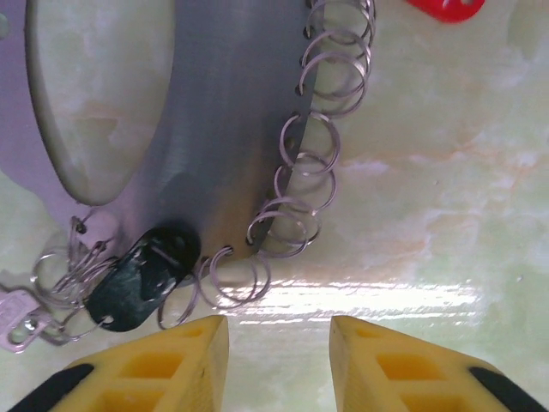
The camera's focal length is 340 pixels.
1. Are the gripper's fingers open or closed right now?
Open
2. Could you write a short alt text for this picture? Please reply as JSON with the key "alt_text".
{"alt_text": "A flat metal piece with wire rings along its edge and a cluster of keys and a dark tag, on a glossy marbled surface, seen above two yellow gripper fingers."}
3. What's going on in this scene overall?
A flat grey metal piece with a large rounded opening lies on a glossy, pale green marbled surface, with thin wire rings running along its edge. At the lower left there is a bunch of rings with a key and a dark glossy tag, and part of a red object shows at the top. Two yellow gripper fingers reach in from the bottom, and light reflects brightly off the surface between them and the rings.
4. the black plastic tag near (x=141, y=278) how wide
(in mm) Return JSON.
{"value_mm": 21}
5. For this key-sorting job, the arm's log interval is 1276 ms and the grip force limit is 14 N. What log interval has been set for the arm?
The arm's log interval is set to 1276 ms.
